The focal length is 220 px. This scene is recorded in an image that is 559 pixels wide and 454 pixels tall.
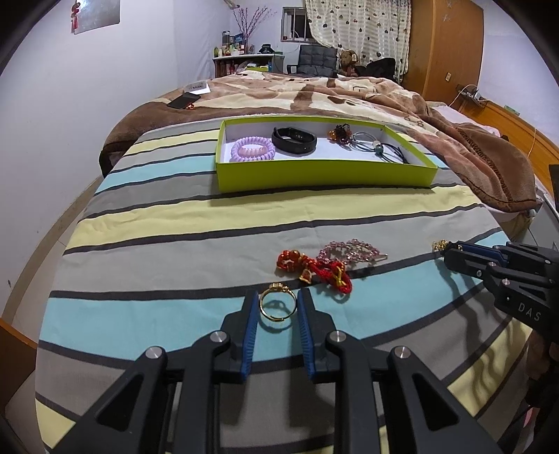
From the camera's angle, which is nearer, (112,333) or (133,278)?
(112,333)

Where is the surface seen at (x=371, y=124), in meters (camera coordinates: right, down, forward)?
(0.163, -0.184, 0.326)

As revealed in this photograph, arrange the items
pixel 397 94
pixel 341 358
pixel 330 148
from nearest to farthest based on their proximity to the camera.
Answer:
pixel 341 358, pixel 330 148, pixel 397 94

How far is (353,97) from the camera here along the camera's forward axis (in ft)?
3.09

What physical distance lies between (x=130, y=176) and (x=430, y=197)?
15.61 inches

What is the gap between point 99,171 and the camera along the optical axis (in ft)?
3.44

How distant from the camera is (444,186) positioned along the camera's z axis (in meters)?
0.25

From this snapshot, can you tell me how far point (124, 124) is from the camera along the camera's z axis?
1.858 feet

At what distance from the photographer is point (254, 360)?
0.10 meters

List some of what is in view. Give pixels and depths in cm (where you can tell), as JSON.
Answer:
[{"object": "lilac spiral hair tie", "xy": [253, 149]}, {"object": "black wristband", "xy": [294, 140]}, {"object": "pink beaded hairpin", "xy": [351, 251], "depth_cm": 15.4}, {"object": "brown blanket", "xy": [471, 156]}, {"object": "striped bedspread", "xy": [175, 251], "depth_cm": 15.5}, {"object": "red knotted cord", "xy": [314, 270]}]

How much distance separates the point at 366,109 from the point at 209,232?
0.84 metres

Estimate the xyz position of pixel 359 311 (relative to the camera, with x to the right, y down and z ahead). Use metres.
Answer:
(0.053, 0.055, 0.127)

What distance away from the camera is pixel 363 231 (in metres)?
0.18

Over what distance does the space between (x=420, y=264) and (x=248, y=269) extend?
145 millimetres

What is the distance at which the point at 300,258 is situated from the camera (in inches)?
5.68

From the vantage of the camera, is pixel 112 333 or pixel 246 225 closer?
pixel 112 333

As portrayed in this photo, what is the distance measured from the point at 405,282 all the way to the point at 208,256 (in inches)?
6.04

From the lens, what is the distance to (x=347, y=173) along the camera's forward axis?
213mm
